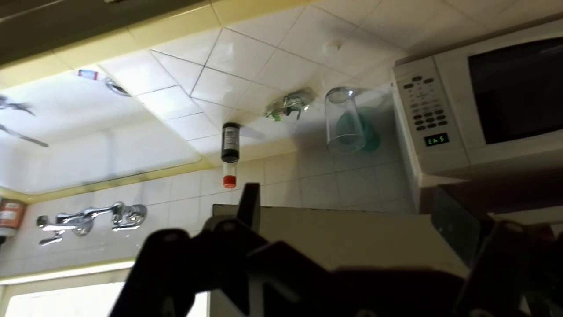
<question>Depth to the spot at pixel x=389, y=198, please. Give it in cm. Leave out the unit.</question>
<answer>87.3</answer>
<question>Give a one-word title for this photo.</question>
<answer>Kitchen</answer>
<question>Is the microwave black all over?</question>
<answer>No, its body is white.</answer>
<question>which is nearer, the spot at pixel x=167, y=163 or the spot at pixel x=412, y=127</question>
<answer>spot at pixel x=412, y=127</answer>
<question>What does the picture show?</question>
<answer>A tilted view of a tiled kitchen counter with a sink and faucet, a small bottle with a red end, a clear glass and a white microwave, with dark gripper parts at the bottom.</answer>
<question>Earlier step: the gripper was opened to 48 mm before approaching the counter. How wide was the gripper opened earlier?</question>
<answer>48 mm</answer>
